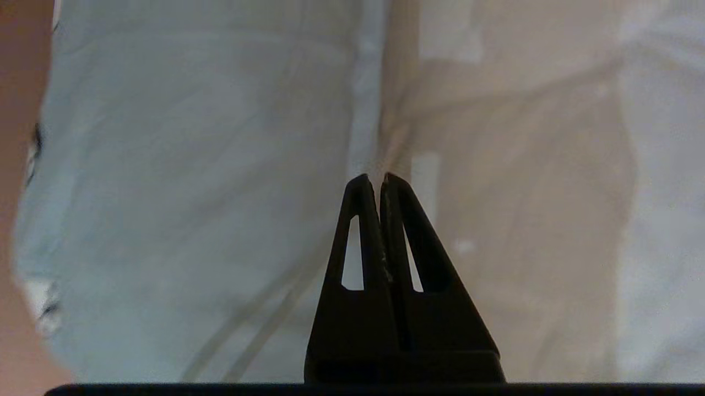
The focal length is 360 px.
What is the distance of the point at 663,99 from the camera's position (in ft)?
0.657

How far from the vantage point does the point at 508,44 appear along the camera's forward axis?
0.245 meters

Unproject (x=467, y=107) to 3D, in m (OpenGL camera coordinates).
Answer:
(0.082, 0.066, -0.252)

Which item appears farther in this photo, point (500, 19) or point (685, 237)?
point (500, 19)

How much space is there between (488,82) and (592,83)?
0.062 metres

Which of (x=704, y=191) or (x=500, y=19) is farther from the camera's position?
(x=500, y=19)

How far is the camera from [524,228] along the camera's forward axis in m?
0.226

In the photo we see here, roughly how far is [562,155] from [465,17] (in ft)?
0.407

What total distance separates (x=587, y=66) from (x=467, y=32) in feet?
0.277

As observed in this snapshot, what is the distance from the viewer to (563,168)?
22.0 cm

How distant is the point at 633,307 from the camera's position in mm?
195

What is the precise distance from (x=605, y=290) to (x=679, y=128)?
100 millimetres

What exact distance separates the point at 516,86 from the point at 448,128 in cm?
5.2

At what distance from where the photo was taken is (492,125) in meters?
0.243

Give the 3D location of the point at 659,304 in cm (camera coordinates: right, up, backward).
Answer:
(16.7, -5.8, -19.0)

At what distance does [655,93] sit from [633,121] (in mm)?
19

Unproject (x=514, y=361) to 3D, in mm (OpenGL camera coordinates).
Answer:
(102, -102, -221)

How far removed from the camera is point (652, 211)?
196 millimetres

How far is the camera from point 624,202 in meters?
0.203

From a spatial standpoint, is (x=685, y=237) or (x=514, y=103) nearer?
(x=685, y=237)

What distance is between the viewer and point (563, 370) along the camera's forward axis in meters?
0.208
